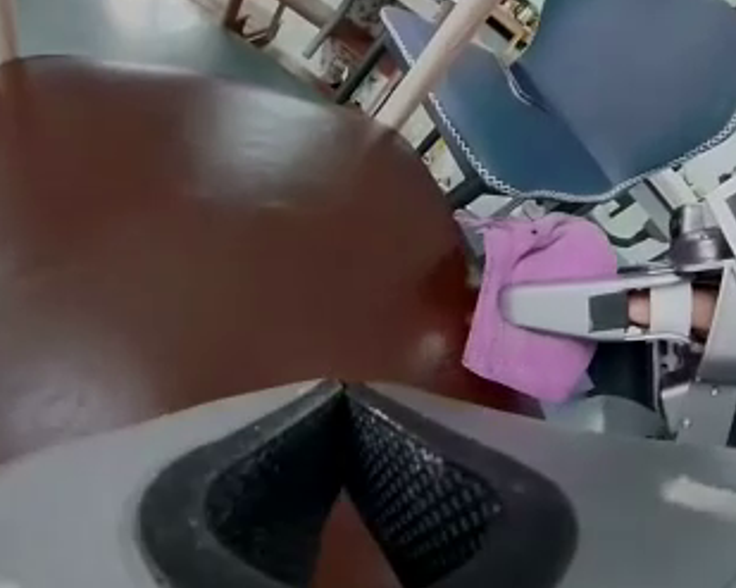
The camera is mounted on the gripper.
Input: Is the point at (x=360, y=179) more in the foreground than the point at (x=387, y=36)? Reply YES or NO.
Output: YES
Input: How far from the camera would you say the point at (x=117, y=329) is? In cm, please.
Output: The point at (x=117, y=329) sits about 14.2 cm away.
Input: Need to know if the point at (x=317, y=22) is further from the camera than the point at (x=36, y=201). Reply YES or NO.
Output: YES
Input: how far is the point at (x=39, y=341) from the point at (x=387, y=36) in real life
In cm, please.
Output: Best guess: 56.1 cm.
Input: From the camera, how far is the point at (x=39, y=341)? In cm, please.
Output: 12.1 cm, roughly.
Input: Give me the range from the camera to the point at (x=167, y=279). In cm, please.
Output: Looks like 16.2 cm.
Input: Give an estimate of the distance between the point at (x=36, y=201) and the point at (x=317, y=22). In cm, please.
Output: 113.6 cm
